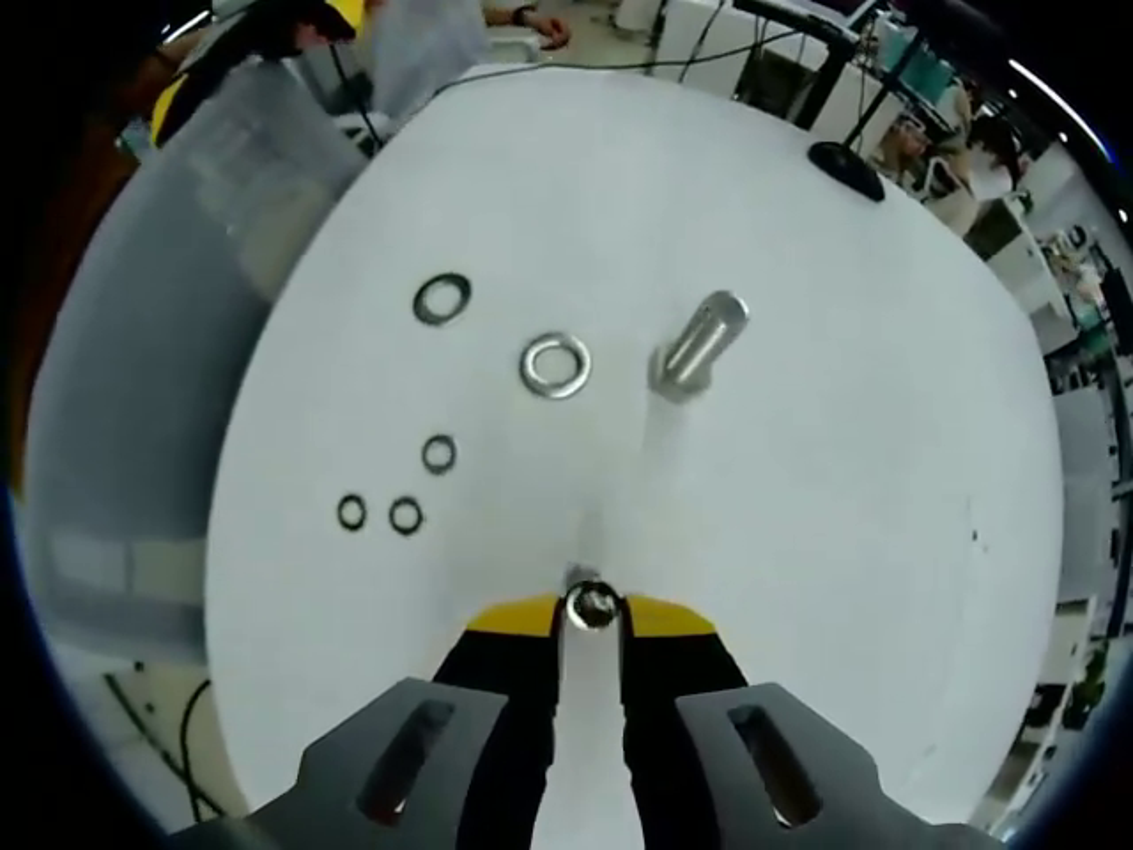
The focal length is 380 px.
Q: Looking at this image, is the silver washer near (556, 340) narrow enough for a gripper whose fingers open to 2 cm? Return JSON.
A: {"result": false}
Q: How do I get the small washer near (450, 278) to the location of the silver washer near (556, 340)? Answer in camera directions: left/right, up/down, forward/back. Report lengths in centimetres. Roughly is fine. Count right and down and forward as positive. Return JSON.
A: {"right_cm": 6, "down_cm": 4, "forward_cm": -1}
